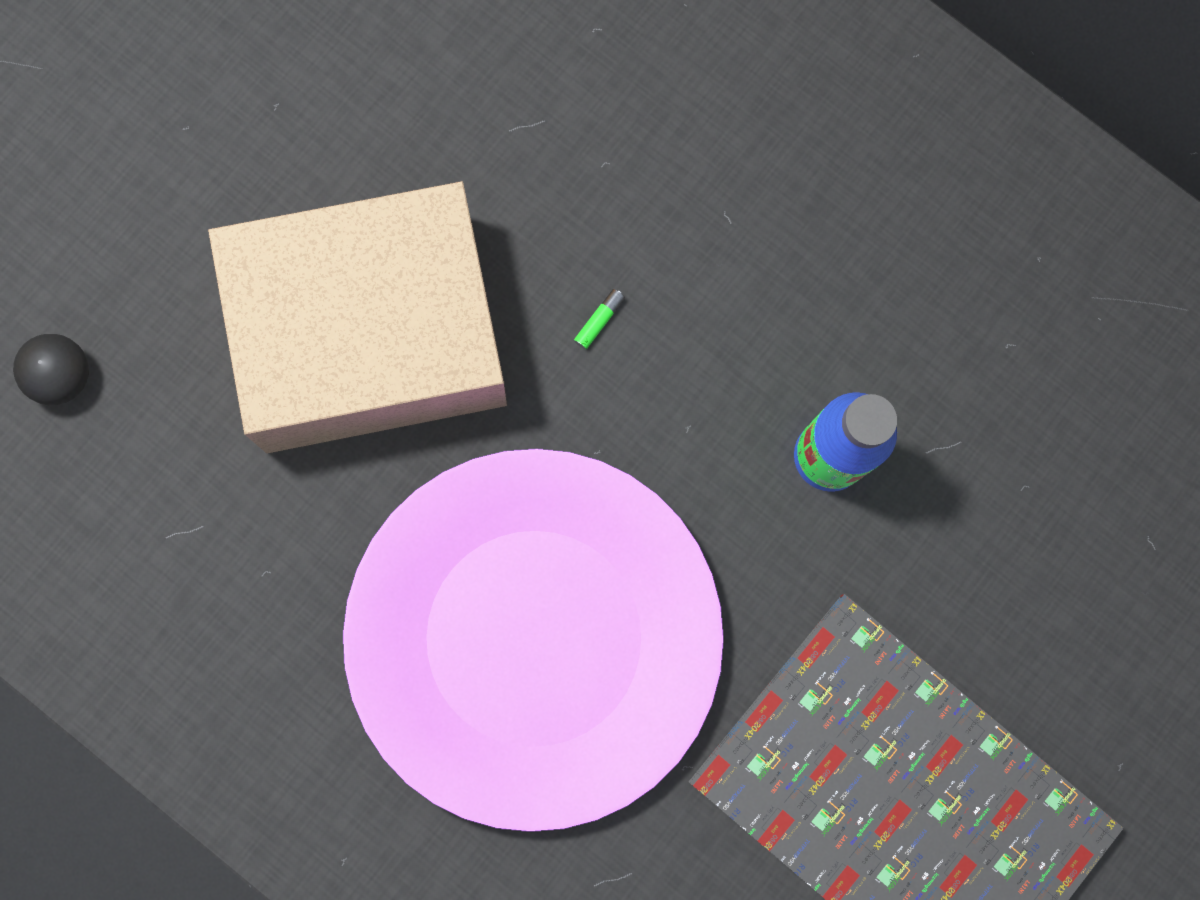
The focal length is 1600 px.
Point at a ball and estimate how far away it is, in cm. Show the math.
Location: (51, 369)
Endpoints: (13, 369), (88, 369)
Size in pixels = 88 - 13 = 75 px
True size: about 4.6 cm
Depth = focal length * true size / size in pixels = 1600 * 4.6 / 75 = 98.1 cm
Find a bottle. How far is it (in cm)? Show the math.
Location: (846, 441)
Endpoints: (820, 414), (874, 468)
Size in pixels = sqrt((874 - 820)^2 + (468 - 414)^2) = 76 px
True size: about 4.6 cm
Depth = focal length * true size / size in pixels = 1600 * 4.6 / 76 = 96.8 cm
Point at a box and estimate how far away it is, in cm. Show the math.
Location: (357, 318)
Endpoints: (228, 343), (485, 294)
Size in pixels = sqrt((485 - 228)^2 + (343 - 294)^2) = 262 px
True size: about 16.1 cm
Depth = focal length * true size / size in pixels = 1600 * 16.1 / 262 = 98.3 cm
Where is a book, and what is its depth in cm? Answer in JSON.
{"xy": [897, 780], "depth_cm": 102.3}
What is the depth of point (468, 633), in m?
1.038
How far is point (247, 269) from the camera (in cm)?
99.4
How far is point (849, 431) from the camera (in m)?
0.928
